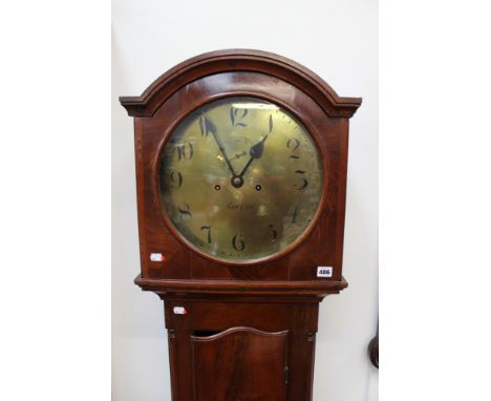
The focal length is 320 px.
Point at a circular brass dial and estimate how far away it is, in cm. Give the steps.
Location: (240, 178)
Endpoints: (198, 109), (282, 250)
Apparent size = √((282 − 198)² + (250 − 109)²) = 164 px
Real size ≈ 32.6 cm
Distance from the camera = focal length × real size / apparent size = 320 × 32.6 / 164 = 63.6 cm
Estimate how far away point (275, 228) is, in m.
0.656
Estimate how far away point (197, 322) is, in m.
0.690
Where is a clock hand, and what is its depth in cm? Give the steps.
Location: (218, 143)
Endpoints: (205, 115), (235, 175)
Apparent size = √((235 − 205)² + (175 − 115)²) = 67 px
Real size ≈ 13.3 cm
Distance from the camera = focal length × real size / apparent size = 320 × 13.3 / 67 = 63.5 cm
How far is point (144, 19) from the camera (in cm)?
84.2
